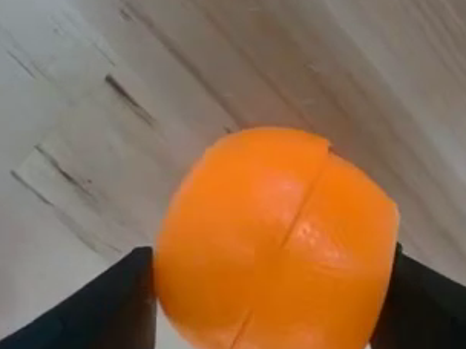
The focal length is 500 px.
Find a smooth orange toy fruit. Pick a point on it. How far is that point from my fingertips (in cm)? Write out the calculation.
Where the fingertips would meet: at (256, 268), depth ~ 11.0 cm
Smooth orange toy fruit: at (278, 256), depth ~ 8.6 cm
Ahead = object depth - fingertip depth = 8.6 - 11.0 = -2.4 cm
Right of the fingertips ~ 0.2 cm
Down from the fingertips ~ -0.6 cm
Straight-line distance = sqrt(ahead**2 + right**2 + down**2) = sqrt((-2.4)**2 + 0.2**2 + (-0.6)**2) = 2.5 cm
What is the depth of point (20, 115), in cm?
12.6
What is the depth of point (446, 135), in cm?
12.4
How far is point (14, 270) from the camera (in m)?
0.140
